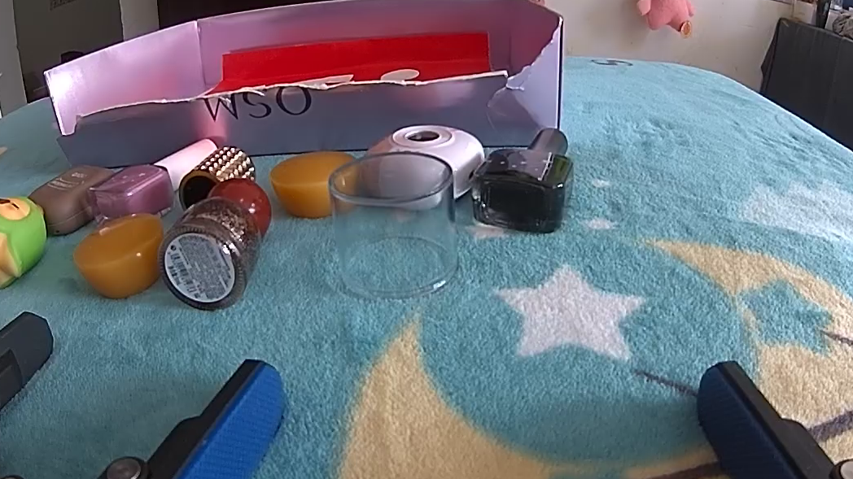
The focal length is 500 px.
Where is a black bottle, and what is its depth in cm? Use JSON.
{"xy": [518, 191], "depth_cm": 17.4}
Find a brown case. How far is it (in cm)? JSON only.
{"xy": [66, 206], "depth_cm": 16.8}
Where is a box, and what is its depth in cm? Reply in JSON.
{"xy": [152, 110], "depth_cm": 21.2}
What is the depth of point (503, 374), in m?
0.118
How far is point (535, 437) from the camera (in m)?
0.101
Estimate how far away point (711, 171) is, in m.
0.233
